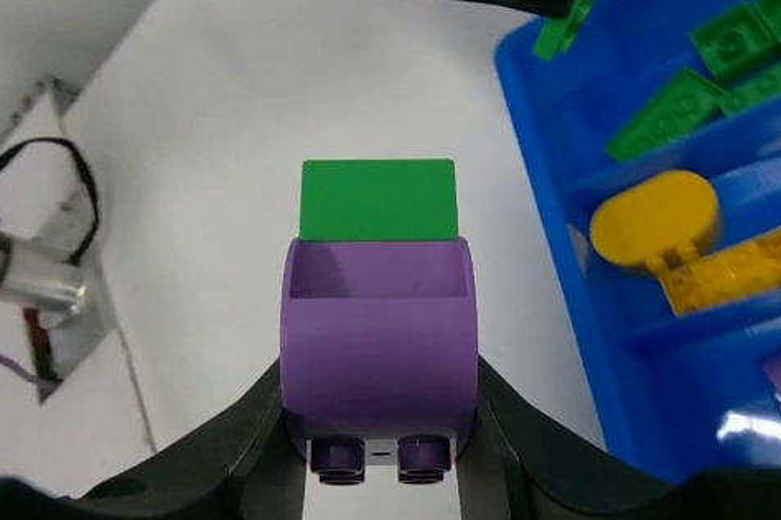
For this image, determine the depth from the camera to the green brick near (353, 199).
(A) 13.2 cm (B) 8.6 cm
(A) 13.2 cm
